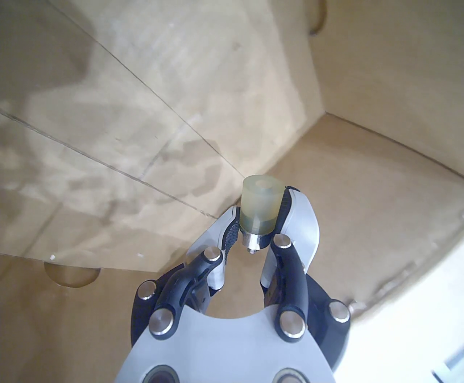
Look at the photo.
The width of the small yellowish translucent cylinder is one inch.
Relative to the camera, the small yellowish translucent cylinder sits at a depth of four inches.
